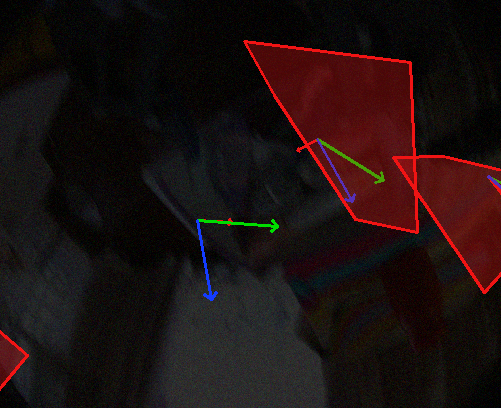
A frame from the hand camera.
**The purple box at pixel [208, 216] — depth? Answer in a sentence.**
The depth of the purple box at pixel [208, 216] is 308 mm.

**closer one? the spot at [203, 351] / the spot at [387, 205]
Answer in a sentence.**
Of the spot at [203, 351] and the spot at [387, 205], nearest the camera position is the spot at [387, 205].

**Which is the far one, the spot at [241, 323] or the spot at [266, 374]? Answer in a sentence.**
Comparing how far the spot at [241, 323] and the spot at [266, 374] are from the camera, the farther is the spot at [241, 323].

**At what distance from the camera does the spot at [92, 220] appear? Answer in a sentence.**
From where the picture was taken, the spot at [92, 220] is about 1190 mm away.

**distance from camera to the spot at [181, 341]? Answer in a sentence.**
Looking through the camera, the spot at [181, 341] is about 892 mm away.

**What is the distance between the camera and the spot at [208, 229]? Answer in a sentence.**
Measured from the camera, the spot at [208, 229] is 301 mm away.

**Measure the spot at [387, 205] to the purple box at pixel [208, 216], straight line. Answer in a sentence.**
From the spot at [387, 205] to the purple box at pixel [208, 216] it is 298 mm.

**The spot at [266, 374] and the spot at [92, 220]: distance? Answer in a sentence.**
The Euclidean distance from the spot at [266, 374] to the spot at [92, 220] measures 1597 mm.

